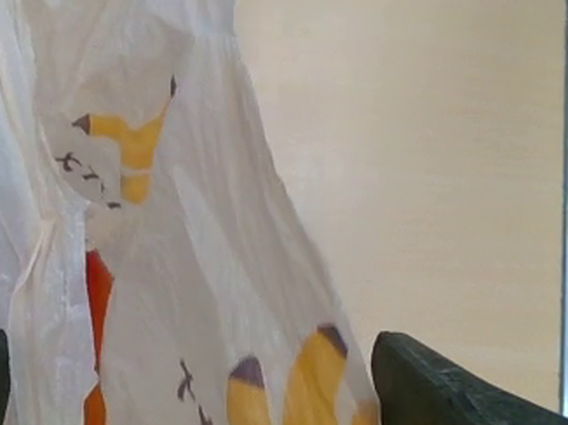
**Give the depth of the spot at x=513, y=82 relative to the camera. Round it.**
16 inches

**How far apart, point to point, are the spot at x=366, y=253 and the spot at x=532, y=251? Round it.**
4 inches

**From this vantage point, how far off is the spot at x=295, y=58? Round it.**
15 inches

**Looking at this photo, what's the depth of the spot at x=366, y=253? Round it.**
15 inches

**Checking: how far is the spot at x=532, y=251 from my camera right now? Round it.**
16 inches

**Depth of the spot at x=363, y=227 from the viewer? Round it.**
15 inches

